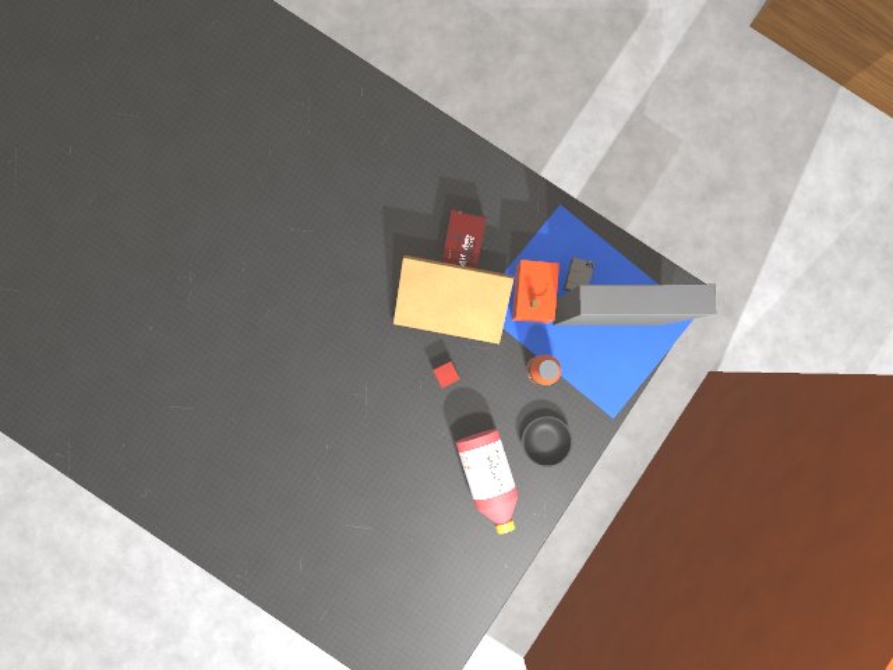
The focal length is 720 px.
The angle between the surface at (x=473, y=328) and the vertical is 63°.
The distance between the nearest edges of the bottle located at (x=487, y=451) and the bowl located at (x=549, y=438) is 3.0 cm.
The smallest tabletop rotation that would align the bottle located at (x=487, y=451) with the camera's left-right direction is 73°.
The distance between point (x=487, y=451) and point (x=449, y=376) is 13.3 cm.
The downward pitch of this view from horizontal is 87°.
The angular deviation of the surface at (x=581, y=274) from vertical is 90°.
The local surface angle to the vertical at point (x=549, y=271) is 89°.
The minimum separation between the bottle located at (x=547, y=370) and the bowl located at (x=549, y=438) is 5.1 cm.
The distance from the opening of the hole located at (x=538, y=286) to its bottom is 0.3 cm.
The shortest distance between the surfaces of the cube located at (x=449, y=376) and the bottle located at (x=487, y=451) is 8.8 cm.
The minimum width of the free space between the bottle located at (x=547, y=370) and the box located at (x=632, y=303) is 5.2 cm.
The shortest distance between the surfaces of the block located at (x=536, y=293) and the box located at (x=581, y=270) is 2.0 cm.
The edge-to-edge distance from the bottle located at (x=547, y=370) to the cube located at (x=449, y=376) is 11.0 cm.
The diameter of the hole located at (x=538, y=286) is 3.0 cm.
